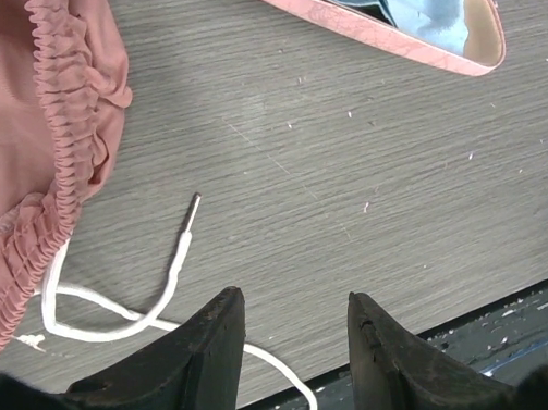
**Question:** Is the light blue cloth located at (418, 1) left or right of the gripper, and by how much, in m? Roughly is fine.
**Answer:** Close to 0.06 m to the right.

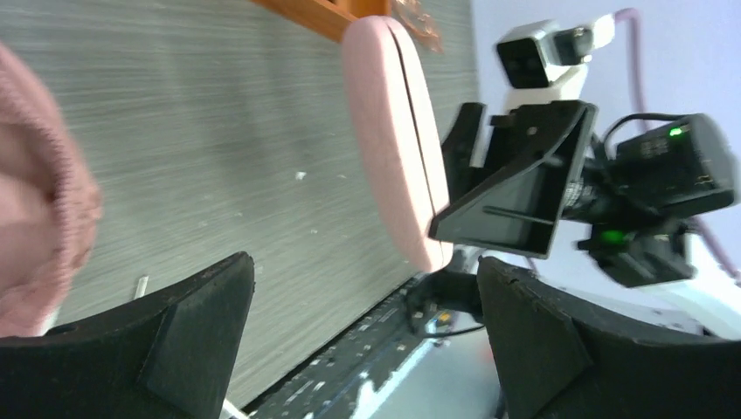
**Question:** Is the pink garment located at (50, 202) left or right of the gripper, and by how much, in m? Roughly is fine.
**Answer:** Close to 0.18 m to the left.

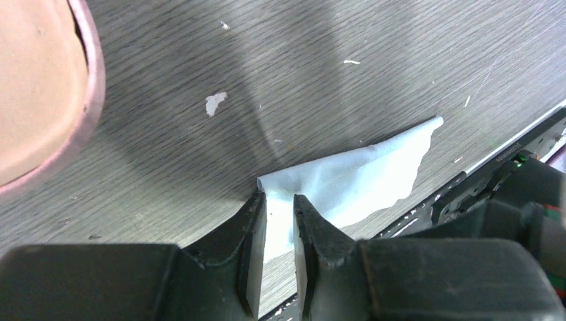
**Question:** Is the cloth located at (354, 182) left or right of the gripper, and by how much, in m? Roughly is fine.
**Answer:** Close to 0.05 m to the right.

